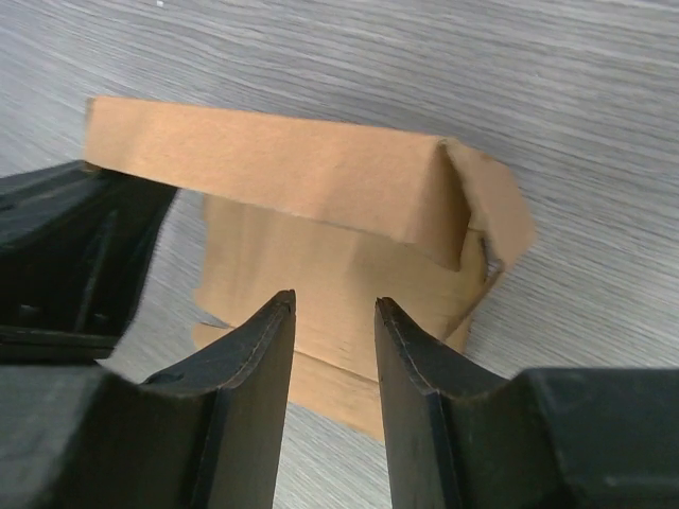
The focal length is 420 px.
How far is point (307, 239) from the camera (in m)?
0.215
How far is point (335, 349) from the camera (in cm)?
21.5
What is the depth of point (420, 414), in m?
0.067
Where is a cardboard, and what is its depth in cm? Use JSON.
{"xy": [347, 214], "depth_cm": 9.7}
